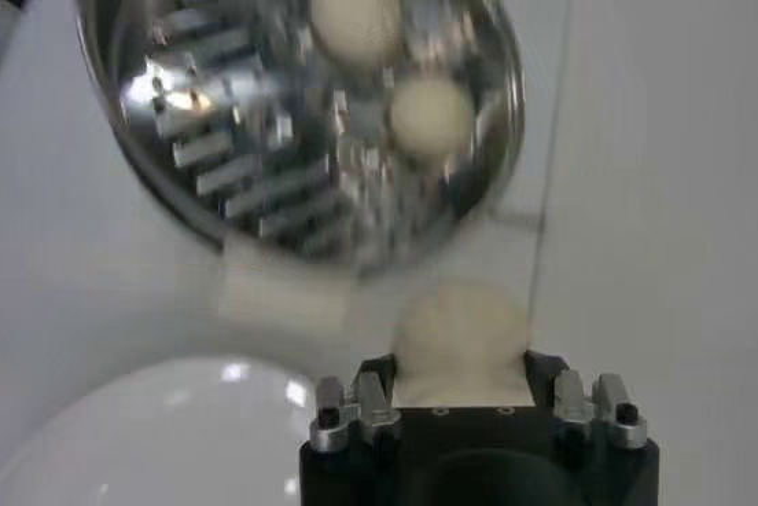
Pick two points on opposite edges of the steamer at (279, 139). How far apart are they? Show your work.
Actual size ≈ 28.7 cm
Edge pixels: (117, 139), (523, 139)
Size in pixels = 523 − 117 = 406 px
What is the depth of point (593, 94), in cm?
69.4
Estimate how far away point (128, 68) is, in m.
0.30
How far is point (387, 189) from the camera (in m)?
0.39
